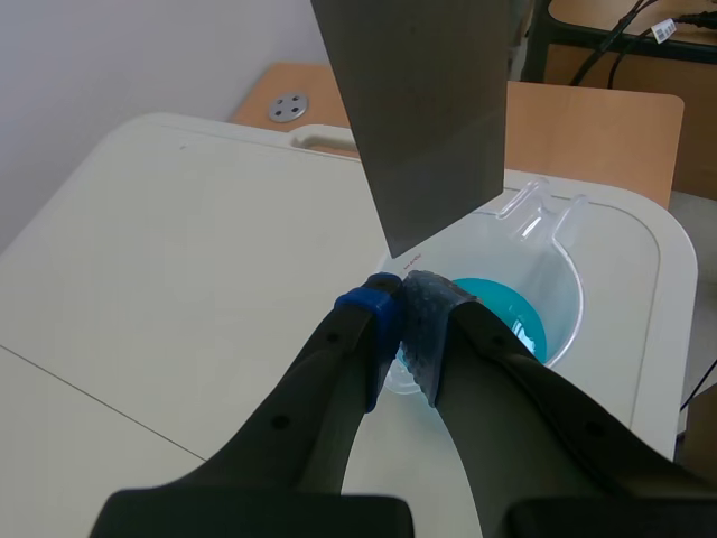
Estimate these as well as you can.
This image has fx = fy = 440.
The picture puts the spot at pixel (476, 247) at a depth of 24.7 cm.
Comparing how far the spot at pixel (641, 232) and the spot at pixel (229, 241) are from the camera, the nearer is the spot at pixel (641, 232).
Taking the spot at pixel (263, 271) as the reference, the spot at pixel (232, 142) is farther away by 8.4 cm.
